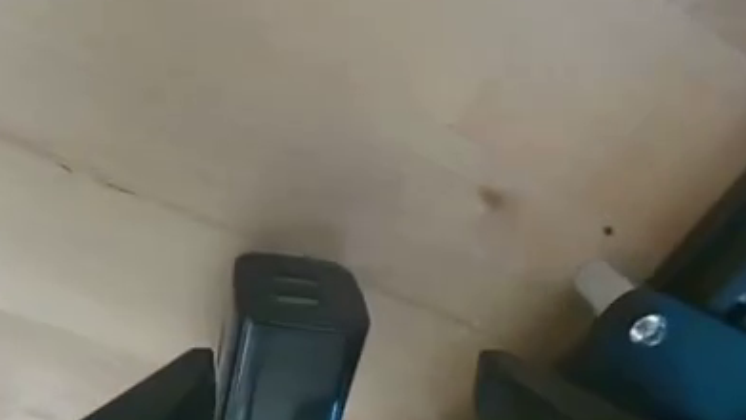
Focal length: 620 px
1. Please find the distance between the small black charger block at (289,354) and the gripper's fingertips. [m]
~0.022 m
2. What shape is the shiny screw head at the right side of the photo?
The screw head is round.
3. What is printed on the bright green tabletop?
The surface is pale wood, not green.
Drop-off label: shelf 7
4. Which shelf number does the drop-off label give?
The label gives shelf 7.
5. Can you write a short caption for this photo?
Dark object on a pale wooden surface
